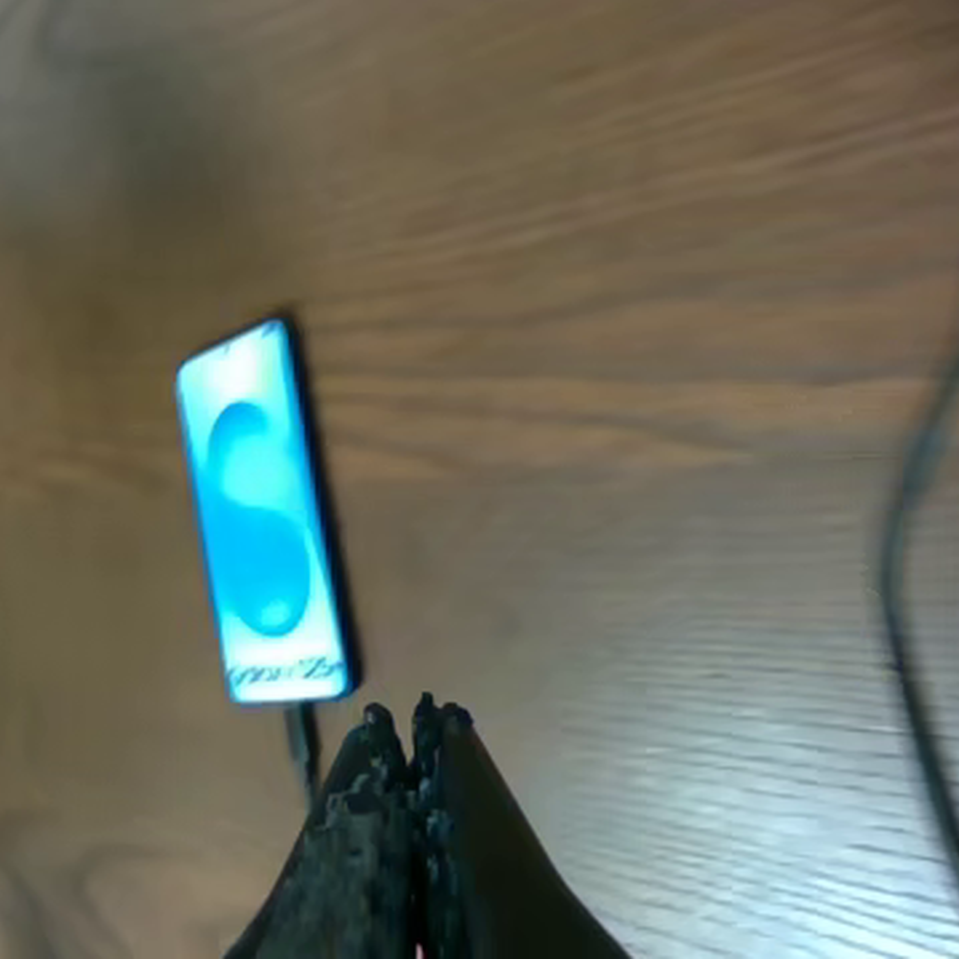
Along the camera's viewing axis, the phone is 361 millimetres out.
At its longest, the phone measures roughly 155 millimetres.
